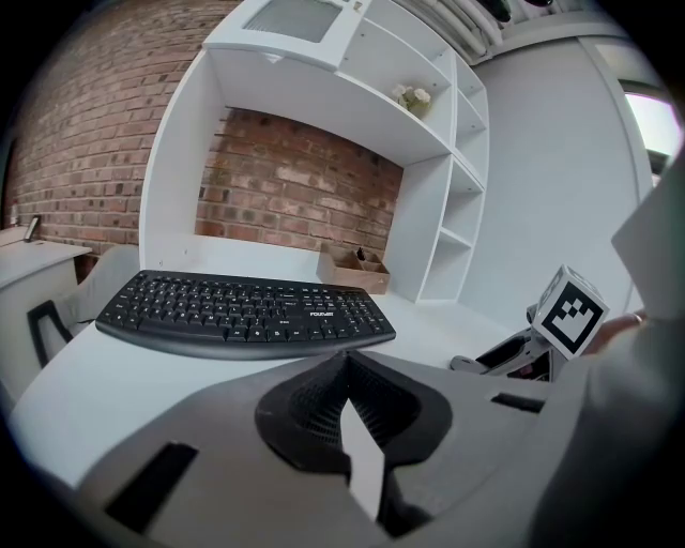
**What is the distance between the surface at (244, 324) and the surface at (395, 324), measured point to point?**
27.8 cm

**i need the depth for the surface at (238, 320)**
17.8 cm

**I'd like the distance from the camera to the surface at (319, 157).**
52.7 cm

**Check if the surface at (244, 324) is closer to camera than the surface at (483, 248). True or false?**
True

